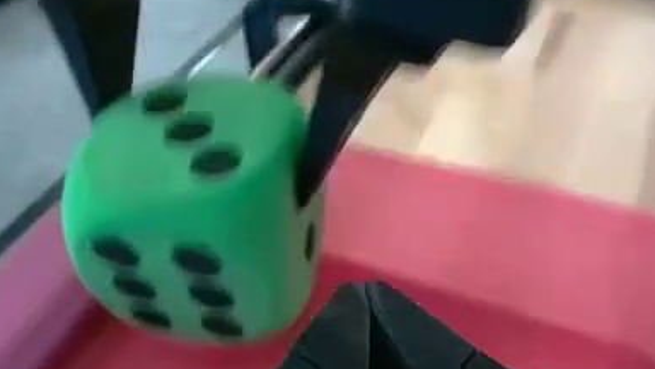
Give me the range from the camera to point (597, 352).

The distance between the lens and point (597, 352) is 9.0 in.

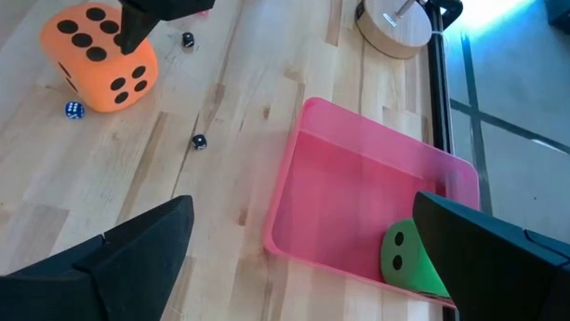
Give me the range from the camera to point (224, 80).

The distance between the lens and point (224, 80) is 16.1 in.

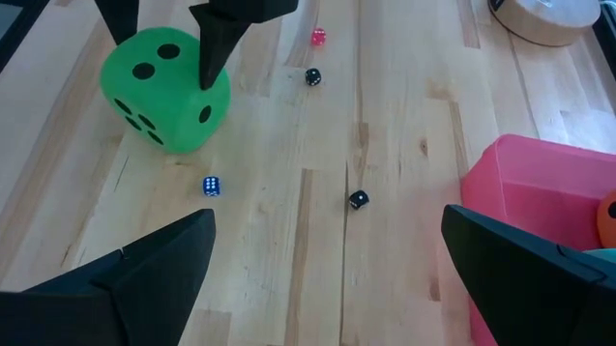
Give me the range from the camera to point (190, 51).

The distance between the lens and point (190, 51) is 10.2 in.

